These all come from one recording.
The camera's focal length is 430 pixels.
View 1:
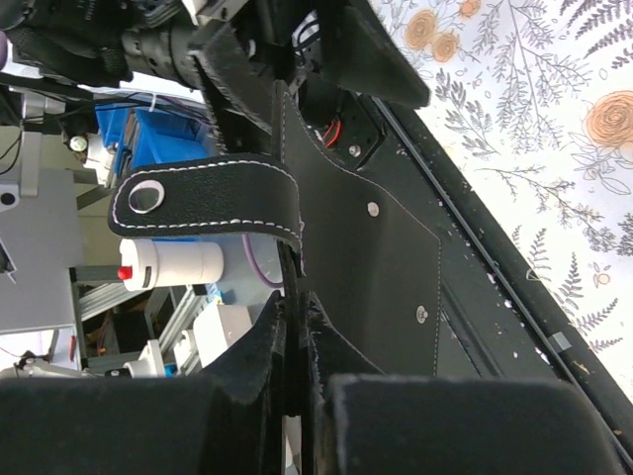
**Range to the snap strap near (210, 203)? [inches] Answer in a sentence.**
Along the camera's viewing axis, the snap strap near (210, 203) is 4.4 inches out.

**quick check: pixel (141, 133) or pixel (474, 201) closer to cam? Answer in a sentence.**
Of the two, pixel (141, 133) and pixel (474, 201), the one nearest the camera is pixel (474, 201).

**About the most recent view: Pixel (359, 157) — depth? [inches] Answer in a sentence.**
The z-distance from the camera to pixel (359, 157) is 20.1 inches.

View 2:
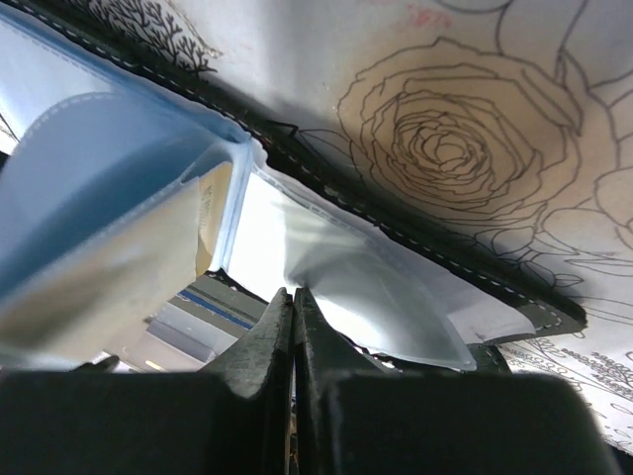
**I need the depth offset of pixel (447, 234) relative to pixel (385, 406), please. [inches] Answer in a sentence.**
The depth offset of pixel (447, 234) relative to pixel (385, 406) is 2.2 inches.

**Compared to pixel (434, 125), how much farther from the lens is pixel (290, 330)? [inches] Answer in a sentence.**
The distance from the camera to pixel (290, 330) exceeds that to pixel (434, 125) by 1.5 inches.

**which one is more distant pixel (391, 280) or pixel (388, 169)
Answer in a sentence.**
Seen from the camera, of pixel (391, 280) and pixel (388, 169) the further one is pixel (391, 280).

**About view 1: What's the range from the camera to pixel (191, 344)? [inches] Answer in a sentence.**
Looking through the camera, pixel (191, 344) is about 33.5 inches away.

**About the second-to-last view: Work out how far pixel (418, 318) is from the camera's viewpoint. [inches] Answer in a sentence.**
Pixel (418, 318) sits 8.2 inches from the camera.

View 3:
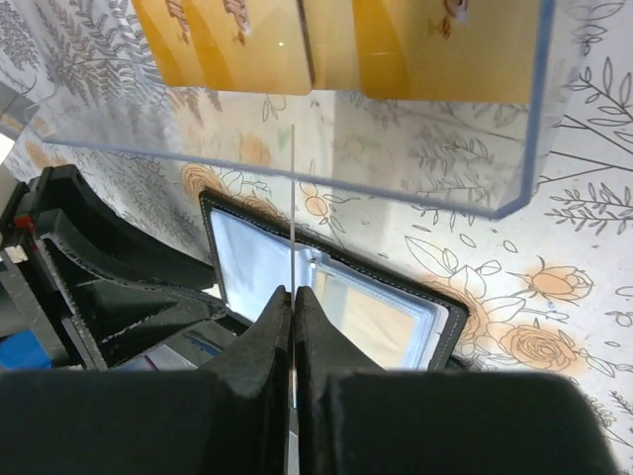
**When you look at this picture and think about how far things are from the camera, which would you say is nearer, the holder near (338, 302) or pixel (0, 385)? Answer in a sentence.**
In the comparison between the holder near (338, 302) and pixel (0, 385), the closer to the camera is pixel (0, 385).

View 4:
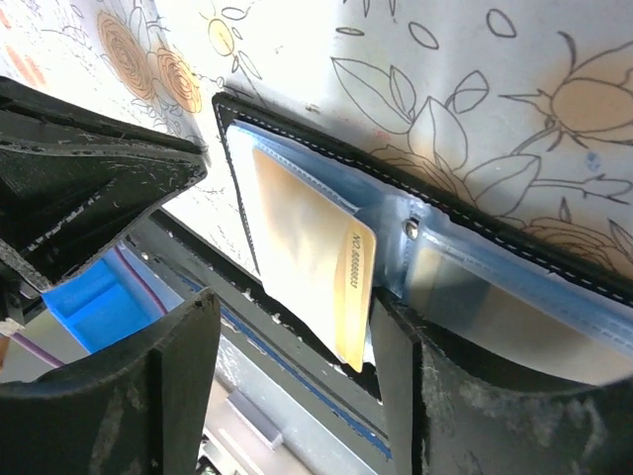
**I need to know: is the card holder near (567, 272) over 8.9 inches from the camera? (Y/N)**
N.

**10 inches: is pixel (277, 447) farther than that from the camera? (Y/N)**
Y.

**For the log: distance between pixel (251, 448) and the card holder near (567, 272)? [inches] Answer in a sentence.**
The straight-line distance between pixel (251, 448) and the card holder near (567, 272) is 22.7 inches.

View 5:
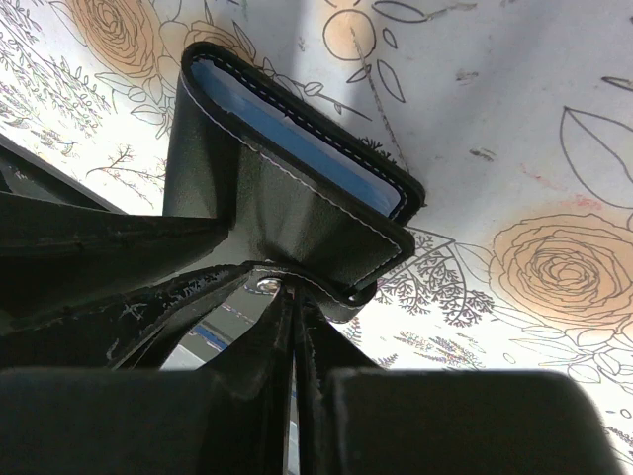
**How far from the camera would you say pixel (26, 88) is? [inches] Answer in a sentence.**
From where the picture was taken, pixel (26, 88) is about 7.3 inches away.

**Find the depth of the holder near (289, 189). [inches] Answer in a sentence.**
Relative to the camera, the holder near (289, 189) sits at a depth of 4.6 inches.

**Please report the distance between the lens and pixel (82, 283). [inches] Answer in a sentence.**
The camera is separated from pixel (82, 283) by 4.1 inches.

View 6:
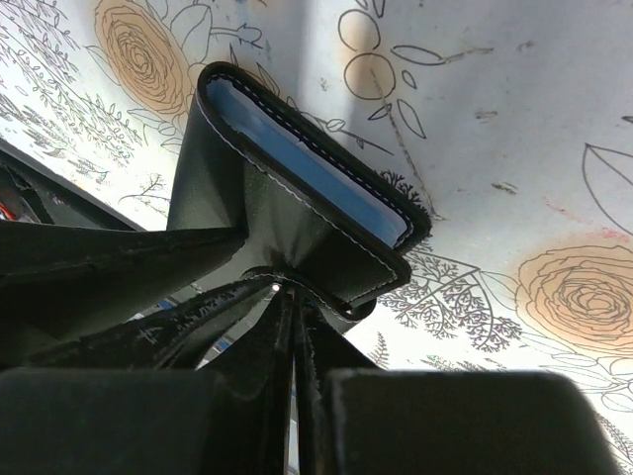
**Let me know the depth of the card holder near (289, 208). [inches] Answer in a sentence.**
The z-distance from the camera to the card holder near (289, 208) is 4.7 inches.

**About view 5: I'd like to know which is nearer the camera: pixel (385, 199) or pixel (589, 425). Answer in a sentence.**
Comparing pixel (385, 199) and pixel (589, 425), the smaller distance from the camera belongs to pixel (589, 425).

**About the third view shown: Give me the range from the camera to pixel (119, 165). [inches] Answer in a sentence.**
Pixel (119, 165) has a depth from the camera of 11.4 inches.

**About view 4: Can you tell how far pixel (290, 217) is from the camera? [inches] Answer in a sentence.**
Seen from the camera, pixel (290, 217) lies at a depth of 5.7 inches.

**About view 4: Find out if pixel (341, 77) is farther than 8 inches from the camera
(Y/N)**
N.

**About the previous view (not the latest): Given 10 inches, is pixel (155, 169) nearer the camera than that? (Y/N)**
Y.

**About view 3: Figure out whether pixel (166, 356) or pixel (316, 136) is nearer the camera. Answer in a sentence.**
Between pixel (316, 136) and pixel (166, 356), the one that comes first in depth is pixel (316, 136).

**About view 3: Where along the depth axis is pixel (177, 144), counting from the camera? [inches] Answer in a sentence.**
The distance from the camera to pixel (177, 144) comes out to 9.3 inches.

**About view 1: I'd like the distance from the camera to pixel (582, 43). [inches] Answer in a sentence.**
The z-distance from the camera to pixel (582, 43) is 13.2 inches.

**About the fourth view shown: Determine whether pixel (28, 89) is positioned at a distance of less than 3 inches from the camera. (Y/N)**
N.

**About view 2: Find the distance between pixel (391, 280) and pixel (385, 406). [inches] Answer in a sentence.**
The 3D distance between pixel (391, 280) and pixel (385, 406) comes to 2.9 inches.

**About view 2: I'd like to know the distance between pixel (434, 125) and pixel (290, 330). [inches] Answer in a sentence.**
The distance of pixel (434, 125) from pixel (290, 330) is about 2.4 inches.

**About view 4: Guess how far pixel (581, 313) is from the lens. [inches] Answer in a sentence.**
The scene depth at pixel (581, 313) is 3.7 inches.

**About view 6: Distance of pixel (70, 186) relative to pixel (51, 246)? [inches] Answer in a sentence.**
Measured in 3D, the distance from pixel (51, 246) to pixel (70, 186) is 7.4 inches.

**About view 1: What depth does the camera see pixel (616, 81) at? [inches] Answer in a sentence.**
Measured from the camera, pixel (616, 81) is 12.5 inches away.

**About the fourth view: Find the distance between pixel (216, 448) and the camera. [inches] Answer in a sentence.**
The image puts pixel (216, 448) at a depth of 23.0 inches.

